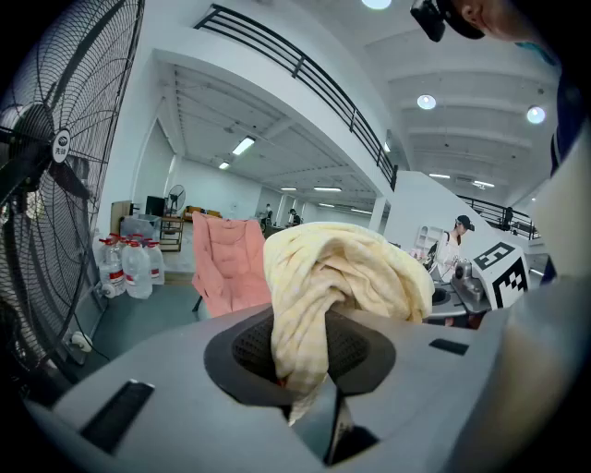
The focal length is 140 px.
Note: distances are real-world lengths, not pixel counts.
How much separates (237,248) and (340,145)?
7.647 feet

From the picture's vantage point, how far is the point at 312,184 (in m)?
5.141

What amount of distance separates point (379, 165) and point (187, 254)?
532.1 cm

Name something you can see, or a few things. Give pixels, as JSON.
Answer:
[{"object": "cloth", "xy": [319, 286]}]

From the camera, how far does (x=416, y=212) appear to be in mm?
3623

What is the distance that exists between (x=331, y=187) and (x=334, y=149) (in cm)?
237.1

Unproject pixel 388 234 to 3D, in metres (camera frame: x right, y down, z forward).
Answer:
(3.101, -0.052, 4.251)

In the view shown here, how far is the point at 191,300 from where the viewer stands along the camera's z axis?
129.7 centimetres

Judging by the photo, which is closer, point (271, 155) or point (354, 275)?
point (354, 275)

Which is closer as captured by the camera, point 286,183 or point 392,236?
point 392,236

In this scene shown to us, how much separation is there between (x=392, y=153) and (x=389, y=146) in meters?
0.315

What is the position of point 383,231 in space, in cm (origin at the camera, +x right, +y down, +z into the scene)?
(324.0, -16.1, 472.9)

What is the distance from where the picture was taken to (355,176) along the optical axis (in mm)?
3733

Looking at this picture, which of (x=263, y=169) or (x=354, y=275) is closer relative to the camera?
(x=354, y=275)

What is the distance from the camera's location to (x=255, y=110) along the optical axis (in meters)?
1.874

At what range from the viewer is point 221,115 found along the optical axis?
2.043 m

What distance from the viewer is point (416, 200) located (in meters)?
3.650

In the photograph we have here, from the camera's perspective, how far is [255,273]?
3.962ft
